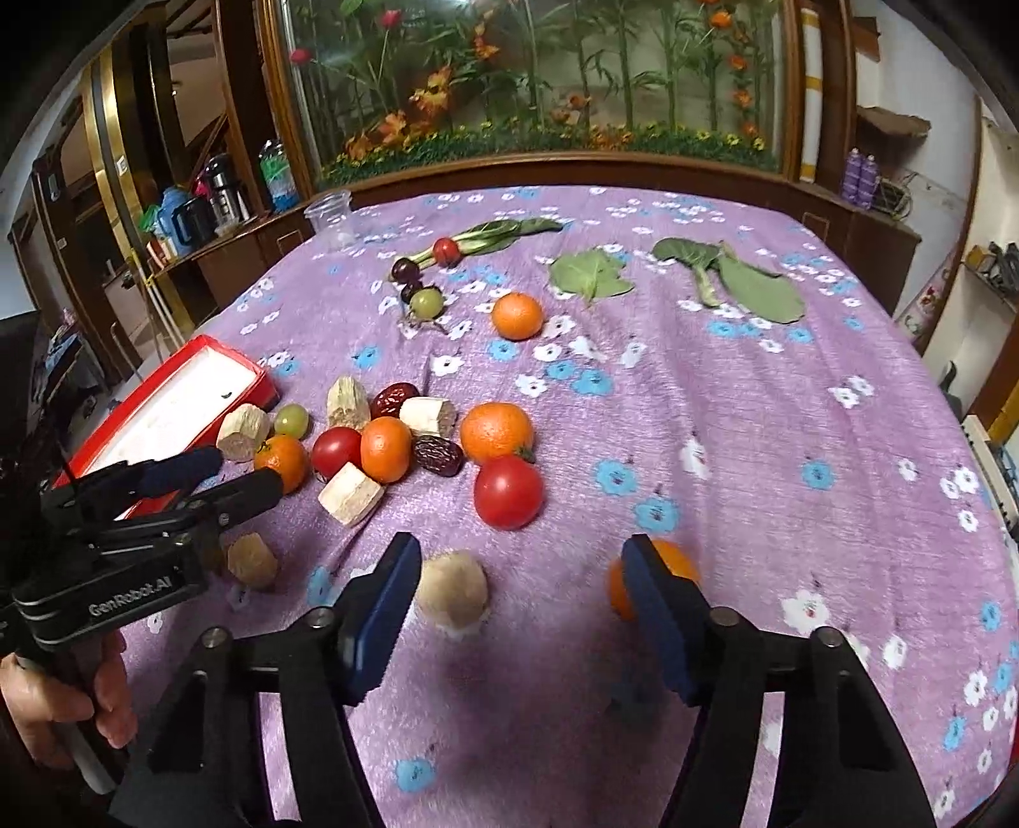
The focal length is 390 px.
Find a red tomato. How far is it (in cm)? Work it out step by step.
Position in the image: (507, 484)
Opposite edges: (508, 455), (508, 529)
Size in the image = 529 - 455 = 74 px
Actual size ≈ 3.3 cm
Depth = focal length × actual size / size in the image = 390 × 3.3 / 74 = 17.4 cm
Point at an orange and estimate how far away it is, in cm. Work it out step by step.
Position in the image: (383, 438)
Opposite edges: (386, 416), (386, 483)
Size in the image = 483 - 416 = 67 px
Actual size ≈ 3.4 cm
Depth = focal length × actual size / size in the image = 390 × 3.4 / 67 = 19.8 cm
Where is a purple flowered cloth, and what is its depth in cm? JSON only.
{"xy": [804, 458], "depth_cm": 18.6}
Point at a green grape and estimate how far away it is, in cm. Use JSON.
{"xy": [426, 303], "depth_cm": 30.0}
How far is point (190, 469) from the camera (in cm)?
15.7
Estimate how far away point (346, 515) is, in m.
0.177
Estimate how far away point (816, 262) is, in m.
0.355
